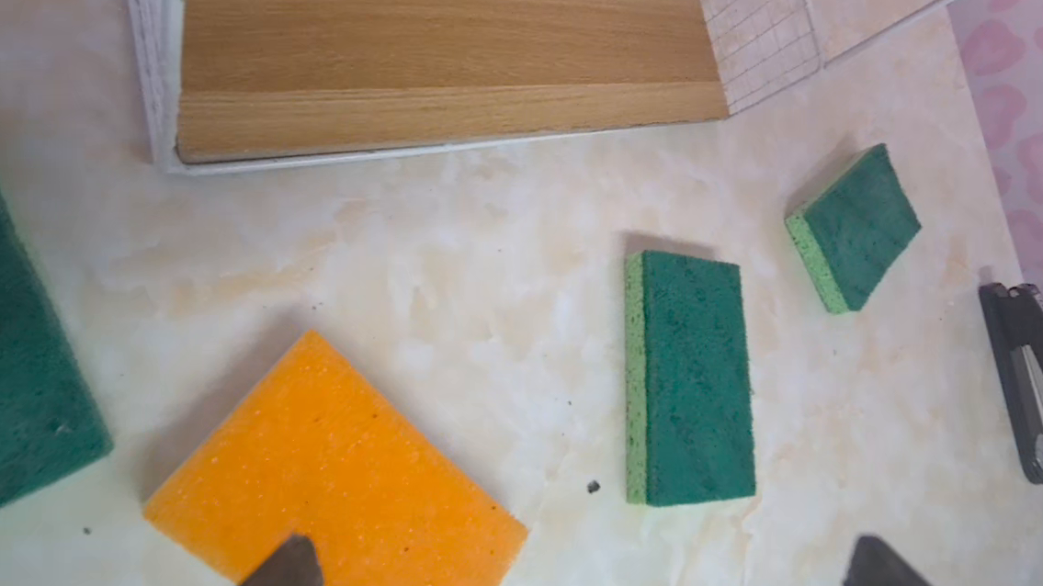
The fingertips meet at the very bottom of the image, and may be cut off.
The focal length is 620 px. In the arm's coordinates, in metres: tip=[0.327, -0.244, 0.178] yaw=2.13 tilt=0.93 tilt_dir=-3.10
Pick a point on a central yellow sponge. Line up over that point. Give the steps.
Central yellow sponge: pixel (316, 462)
Going straight down, the gripper lands at: (325, 494)
Offset right in the picture ≈ -0.004 m
Offset up in the picture ≈ 0.010 m
Picture right, in the arm's axes = (cos(yaw), sin(yaw)) = (cos(2.13), sin(2.13)) = (-0.531, 0.848)
Picture up, in the arm's axes = (-sin(yaw), cos(yaw)) = (-0.848, -0.531)
Move = offset right * picture right + offset up * picture up = -0.004 * (-0.531, 0.848) + 0.010 * (-0.848, -0.531) = (-0.006, -0.009) m
Goal = tip + move = (0.327, -0.244) + (-0.006, -0.009) = (0.321, -0.253) m
Length of the move = sqrt((-0.006)^2 + (-0.009)^2) = 0.011 m
Already lined up (within 0.02 m)? 0.011 < 0.02, so yes
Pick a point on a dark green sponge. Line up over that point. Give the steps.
Dark green sponge: pixel (855, 229)
Going straight down, the gripper lands at: (325, 494)
Offset right in the picture ≈ 0.324 m
Offset up in the picture ≈ 0.139 m
Picture right, in the arm's axes = (cos(yaw), sin(yaw)) = (cos(2.13), sin(2.13)) = (-0.531, 0.848)
Picture up, in the arm's axes = (-sin(yaw), cos(yaw)) = (-0.848, -0.531)
Move = offset right * picture right + offset up * picture up = 0.324 * (-0.531, 0.848) + 0.139 * (-0.848, -0.531) = (-0.290, 0.201) m
Goal = tip + move = (0.327, -0.244) + (-0.290, 0.201) = (0.037, -0.043) m
Length of the move = sqrt((-0.290)^2 + 0.201^2) = 0.353 m
Already lined up (within 0.02 m)? 0.353 >= 0.02, so no
